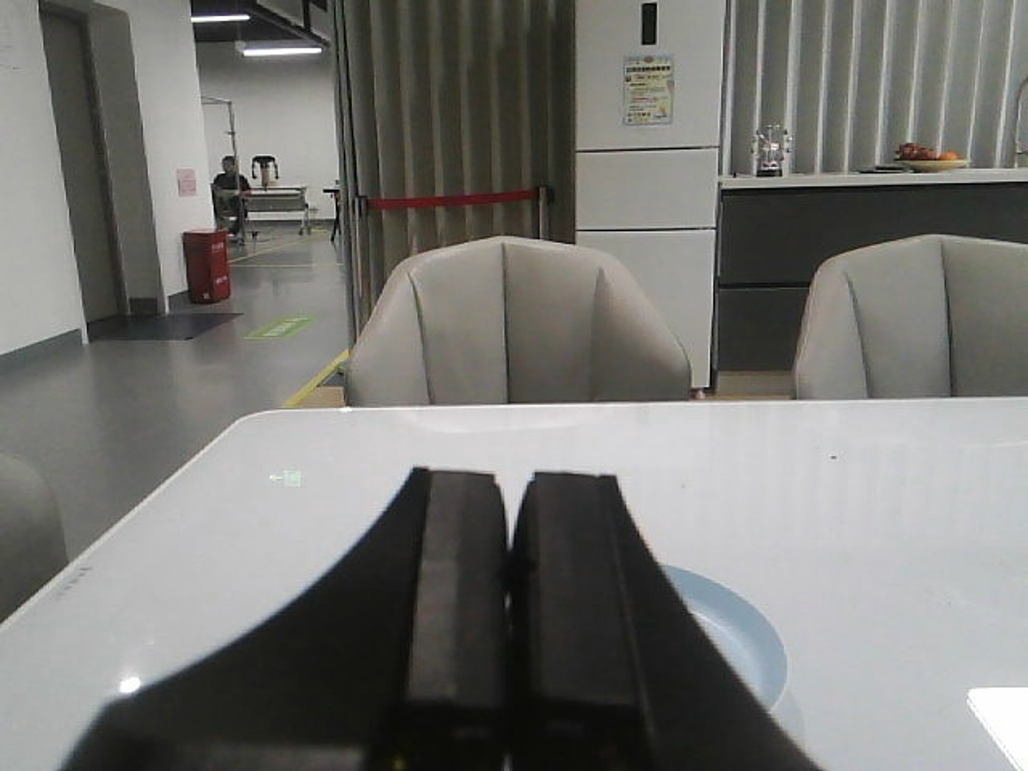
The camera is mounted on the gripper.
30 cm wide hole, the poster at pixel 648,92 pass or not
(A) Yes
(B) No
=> A
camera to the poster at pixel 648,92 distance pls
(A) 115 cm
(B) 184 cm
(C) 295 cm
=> C
